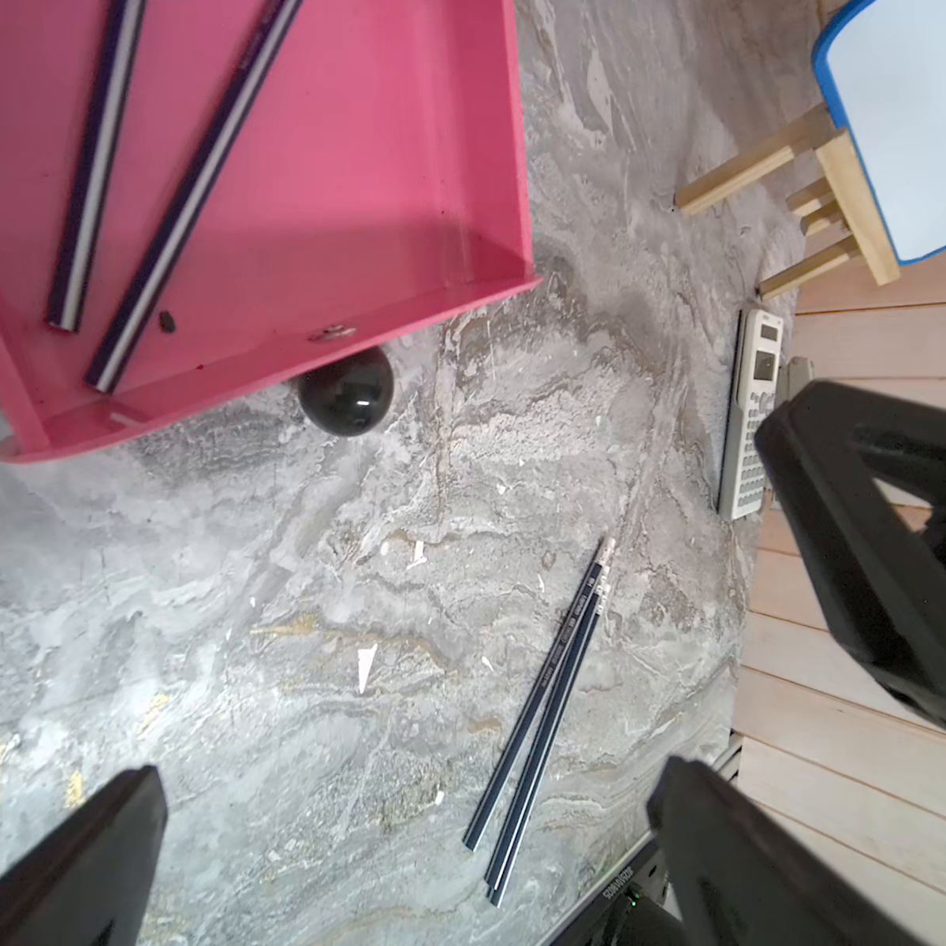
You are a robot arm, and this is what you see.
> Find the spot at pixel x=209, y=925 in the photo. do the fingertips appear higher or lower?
higher
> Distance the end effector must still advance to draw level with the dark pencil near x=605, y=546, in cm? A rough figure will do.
22
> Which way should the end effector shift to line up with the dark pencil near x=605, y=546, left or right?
right
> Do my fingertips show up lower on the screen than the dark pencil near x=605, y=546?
yes
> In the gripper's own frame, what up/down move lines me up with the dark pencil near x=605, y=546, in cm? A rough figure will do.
10 down
